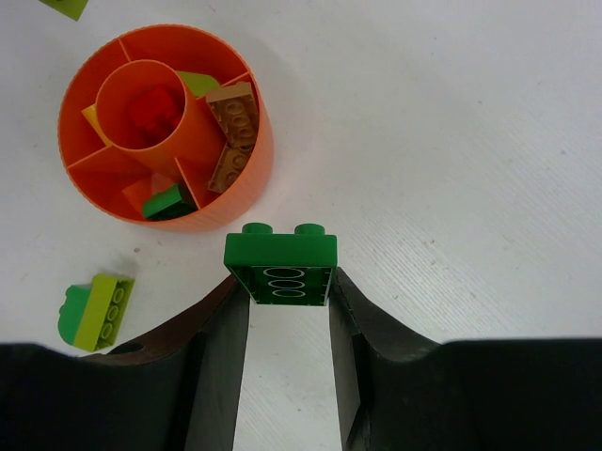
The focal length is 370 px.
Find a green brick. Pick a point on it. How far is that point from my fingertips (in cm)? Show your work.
Where the fingertips would meet: pixel (289, 276), depth ≈ 14.9 cm
Green brick: pixel (295, 265), depth ≈ 10.5 cm
Ahead = object depth - fingertip depth = 10.5 - 14.9 = -4.4 cm
Right of the fingertips ≈ 0.3 cm
Down from the fingertips ≈ -0.9 cm
Total distance = sqrt(ahead^2 + right^2 + down^2) = sqrt((-4.4)^2 + 0.3^2 + (-0.9)^2) = 4.5 cm
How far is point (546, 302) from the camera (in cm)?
31.7
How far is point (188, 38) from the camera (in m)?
0.278
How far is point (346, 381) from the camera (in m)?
0.089
